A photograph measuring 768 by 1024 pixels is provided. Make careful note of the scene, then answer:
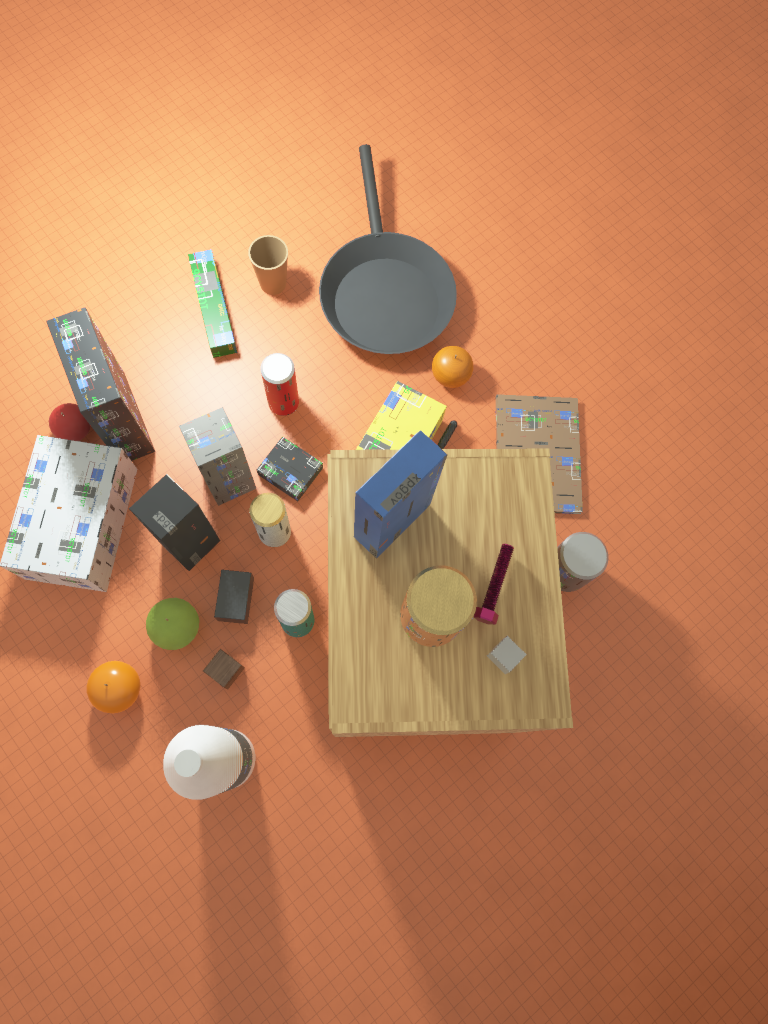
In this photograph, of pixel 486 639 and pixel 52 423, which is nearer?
pixel 486 639

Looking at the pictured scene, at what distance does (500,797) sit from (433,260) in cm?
91.1

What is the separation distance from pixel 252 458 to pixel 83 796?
0.580 m

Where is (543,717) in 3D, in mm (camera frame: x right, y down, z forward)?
(182, 235, 921)

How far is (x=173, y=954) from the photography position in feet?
3.743

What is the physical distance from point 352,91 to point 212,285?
1.701 feet

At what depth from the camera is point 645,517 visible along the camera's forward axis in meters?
1.356

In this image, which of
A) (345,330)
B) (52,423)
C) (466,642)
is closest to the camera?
(466,642)

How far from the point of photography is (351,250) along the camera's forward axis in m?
1.436

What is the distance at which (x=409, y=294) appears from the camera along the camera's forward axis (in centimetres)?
145.0

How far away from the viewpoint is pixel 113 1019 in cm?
111.5

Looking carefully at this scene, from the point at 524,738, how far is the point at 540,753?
0.032 meters

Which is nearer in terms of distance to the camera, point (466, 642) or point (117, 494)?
point (466, 642)

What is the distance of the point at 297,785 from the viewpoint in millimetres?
1212

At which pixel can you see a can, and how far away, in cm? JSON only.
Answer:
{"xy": [270, 519], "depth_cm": 118.7}

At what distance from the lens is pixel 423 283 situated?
4.781 ft

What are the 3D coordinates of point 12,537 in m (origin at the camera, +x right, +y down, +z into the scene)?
(-0.551, 0.038, 1.196)

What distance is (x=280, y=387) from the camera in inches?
49.81
